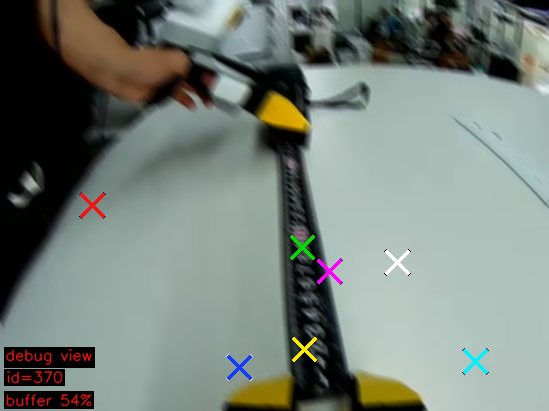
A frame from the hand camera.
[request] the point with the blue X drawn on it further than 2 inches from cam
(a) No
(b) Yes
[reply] (b) Yes
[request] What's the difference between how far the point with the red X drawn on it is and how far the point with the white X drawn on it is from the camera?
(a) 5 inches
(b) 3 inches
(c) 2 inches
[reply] (a) 5 inches
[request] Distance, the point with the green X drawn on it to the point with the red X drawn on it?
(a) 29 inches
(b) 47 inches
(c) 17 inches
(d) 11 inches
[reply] (d) 11 inches
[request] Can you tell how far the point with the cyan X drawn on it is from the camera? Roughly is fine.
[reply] 4 inches
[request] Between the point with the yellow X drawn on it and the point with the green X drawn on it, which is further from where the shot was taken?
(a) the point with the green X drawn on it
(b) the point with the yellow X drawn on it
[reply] (a) the point with the green X drawn on it
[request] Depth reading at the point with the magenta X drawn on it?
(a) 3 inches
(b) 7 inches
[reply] (b) 7 inches
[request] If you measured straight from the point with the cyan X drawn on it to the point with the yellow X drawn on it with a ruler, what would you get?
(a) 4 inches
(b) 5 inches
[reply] (a) 4 inches
